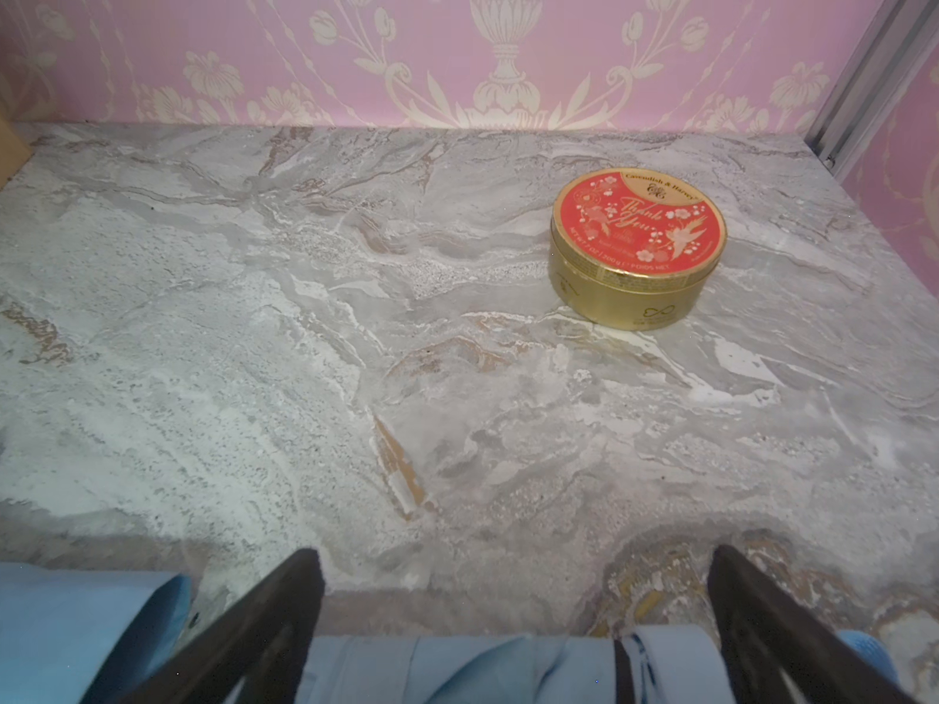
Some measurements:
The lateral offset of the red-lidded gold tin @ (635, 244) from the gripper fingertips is 6.8cm right.
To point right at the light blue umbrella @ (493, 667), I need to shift 0.4cm left and 3.1cm down.
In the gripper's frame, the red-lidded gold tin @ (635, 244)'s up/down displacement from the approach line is 3.8cm up.
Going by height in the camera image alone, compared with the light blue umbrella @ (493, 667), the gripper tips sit higher.
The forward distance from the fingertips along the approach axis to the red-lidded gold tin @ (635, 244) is 15.2cm.
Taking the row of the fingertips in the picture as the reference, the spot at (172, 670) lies below it.
